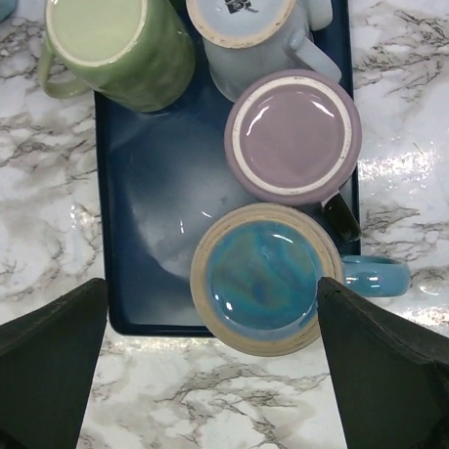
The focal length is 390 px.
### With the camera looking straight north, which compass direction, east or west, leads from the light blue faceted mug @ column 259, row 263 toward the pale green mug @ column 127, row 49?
west

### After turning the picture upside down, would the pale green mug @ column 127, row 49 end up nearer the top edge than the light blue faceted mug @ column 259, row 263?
no

